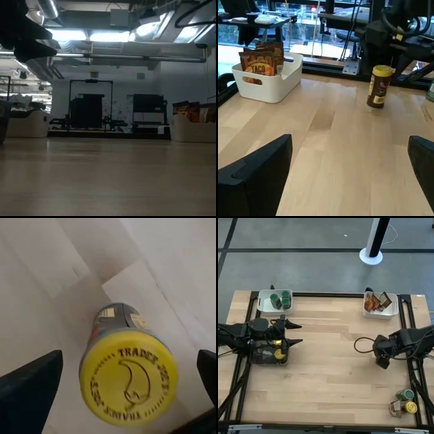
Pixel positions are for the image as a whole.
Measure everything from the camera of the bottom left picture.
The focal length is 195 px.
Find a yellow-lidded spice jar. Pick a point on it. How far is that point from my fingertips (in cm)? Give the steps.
Where the fingertips would meet: pixel (131, 359), depth ≈ 10.9 cm
Yellow-lidded spice jar: pixel (129, 379), depth ≈ 9.1 cm
Forward = object depth - fingertip depth = 9.1 - 10.9 = -1.8 cm
Right of the fingertips ≈ -0.3 cm
Down from the fingertips ≈ 0.6 cm
Straight-line distance = √(forward² + right² + down²) = √((-1.8)² + (-0.3)² + 0.6²) = 1.9 cm
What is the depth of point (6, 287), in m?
0.185
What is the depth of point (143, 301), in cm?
19.2
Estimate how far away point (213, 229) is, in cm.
17.6
